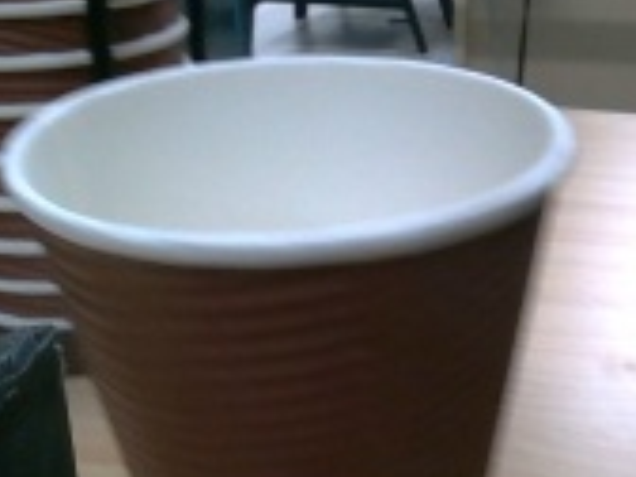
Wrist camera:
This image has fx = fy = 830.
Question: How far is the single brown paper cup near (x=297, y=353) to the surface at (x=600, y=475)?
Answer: The distance is about 139 millimetres.

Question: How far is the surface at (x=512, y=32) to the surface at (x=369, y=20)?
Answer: The distance is about 2709 millimetres.

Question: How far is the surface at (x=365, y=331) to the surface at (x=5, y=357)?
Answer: The distance is about 44 millimetres.

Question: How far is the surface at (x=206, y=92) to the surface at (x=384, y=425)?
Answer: The distance is about 86 millimetres.

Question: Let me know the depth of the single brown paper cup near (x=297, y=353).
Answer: Around 108 millimetres.

